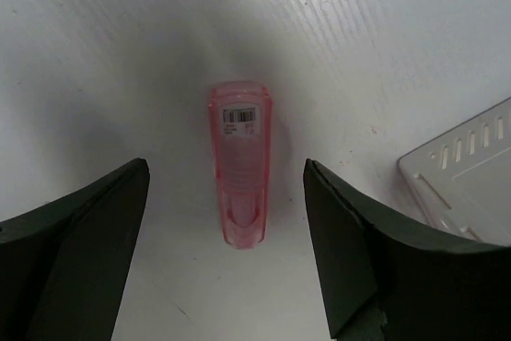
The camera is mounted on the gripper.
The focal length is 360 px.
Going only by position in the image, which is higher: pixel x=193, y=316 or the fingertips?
The fingertips.
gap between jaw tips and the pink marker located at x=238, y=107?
25mm.
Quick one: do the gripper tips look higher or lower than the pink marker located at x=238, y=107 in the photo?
Lower.
